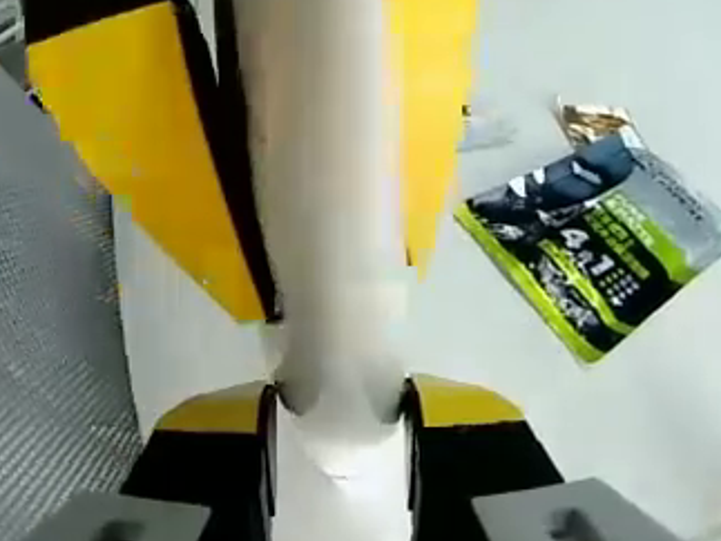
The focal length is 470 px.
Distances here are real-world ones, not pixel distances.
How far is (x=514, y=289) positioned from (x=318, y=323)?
167mm

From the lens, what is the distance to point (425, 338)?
0.205 meters

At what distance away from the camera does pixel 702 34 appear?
1.398 feet

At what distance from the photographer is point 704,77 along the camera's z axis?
35.4 centimetres

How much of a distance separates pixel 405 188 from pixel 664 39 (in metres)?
0.545

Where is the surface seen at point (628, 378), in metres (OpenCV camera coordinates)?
(0.117, 0.053, 0.181)

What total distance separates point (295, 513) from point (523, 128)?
0.271 m

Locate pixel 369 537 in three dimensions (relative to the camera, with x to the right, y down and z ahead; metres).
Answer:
(0.004, 0.098, 0.151)

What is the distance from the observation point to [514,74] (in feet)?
1.153

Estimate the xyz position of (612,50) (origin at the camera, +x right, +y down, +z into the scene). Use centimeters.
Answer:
(25.8, -20.6, 38.4)

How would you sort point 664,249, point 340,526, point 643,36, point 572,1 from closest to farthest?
point 340,526 → point 664,249 → point 643,36 → point 572,1

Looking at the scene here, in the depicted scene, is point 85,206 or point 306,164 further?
point 85,206

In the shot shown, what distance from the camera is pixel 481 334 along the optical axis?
0.204 meters

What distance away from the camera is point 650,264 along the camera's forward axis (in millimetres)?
217

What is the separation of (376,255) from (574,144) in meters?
0.277

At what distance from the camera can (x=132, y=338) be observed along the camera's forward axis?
8.10 inches

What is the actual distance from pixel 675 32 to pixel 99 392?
0.649m

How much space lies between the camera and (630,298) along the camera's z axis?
20.7 cm

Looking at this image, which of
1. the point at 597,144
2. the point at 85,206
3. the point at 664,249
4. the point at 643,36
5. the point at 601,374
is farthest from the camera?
the point at 643,36

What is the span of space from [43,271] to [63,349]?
42mm

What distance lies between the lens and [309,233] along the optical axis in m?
0.060

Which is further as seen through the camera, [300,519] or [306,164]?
[300,519]

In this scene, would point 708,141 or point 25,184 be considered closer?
point 25,184
